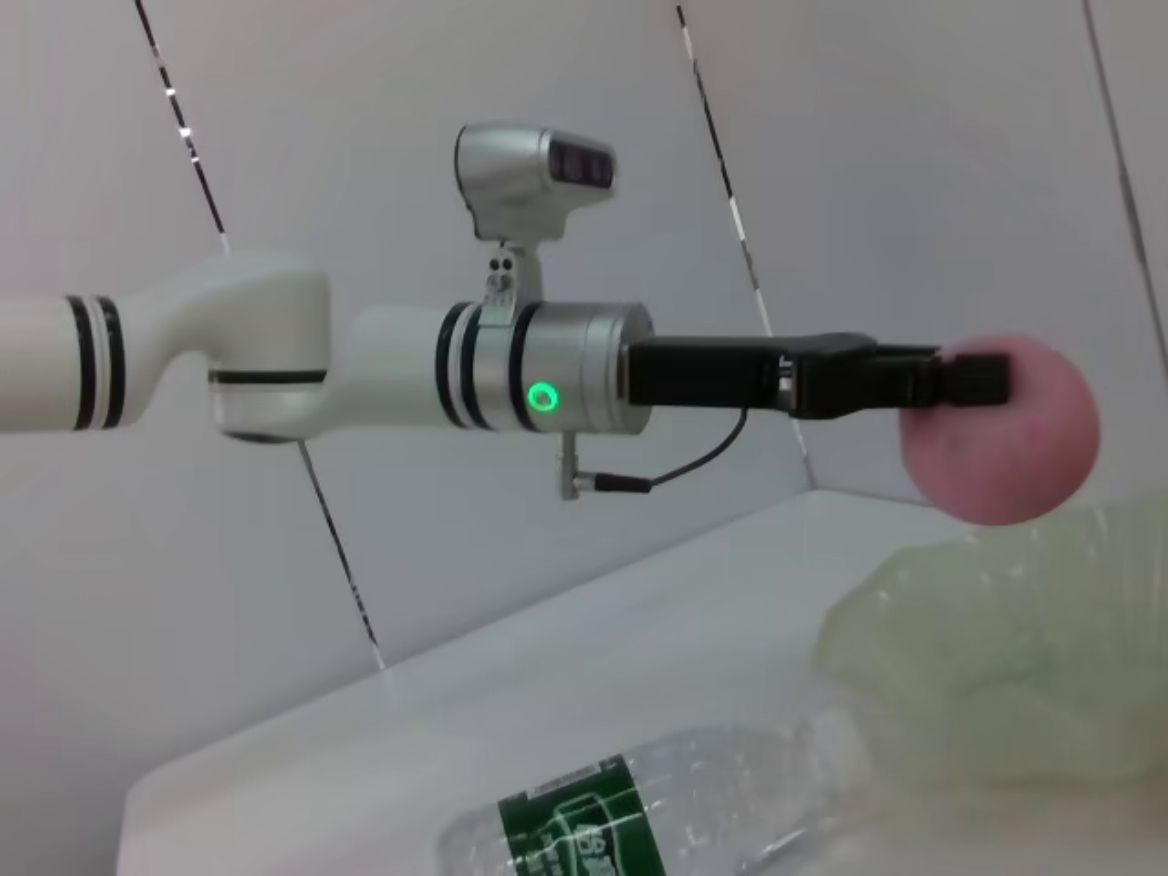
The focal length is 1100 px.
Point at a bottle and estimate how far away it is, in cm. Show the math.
Location: (716, 802)
Endpoints: (438, 845), (867, 780)
Apparent size = sqrt((867 - 438)**2 + (845 - 780)**2) = 434 px
Real size ~ 17.5 cm
Depth = focal length * real size / apparent size = 1100 * 17.5 / 434 = 44.4 cm
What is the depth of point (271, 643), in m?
0.86
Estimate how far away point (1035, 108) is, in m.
0.60
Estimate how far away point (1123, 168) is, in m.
0.57
